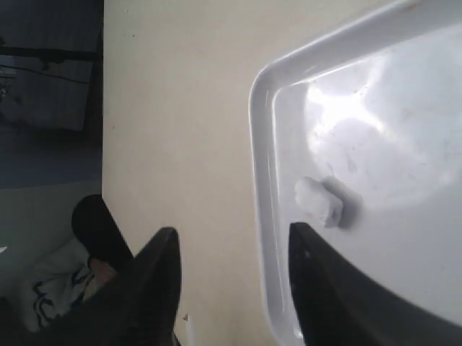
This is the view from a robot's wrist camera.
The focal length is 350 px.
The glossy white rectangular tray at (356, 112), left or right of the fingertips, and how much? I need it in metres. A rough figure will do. 0.06 metres right
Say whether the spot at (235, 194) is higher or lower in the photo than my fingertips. higher
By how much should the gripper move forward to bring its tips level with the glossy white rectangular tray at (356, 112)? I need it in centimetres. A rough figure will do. 7 centimetres
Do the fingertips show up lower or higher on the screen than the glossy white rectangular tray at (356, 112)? lower
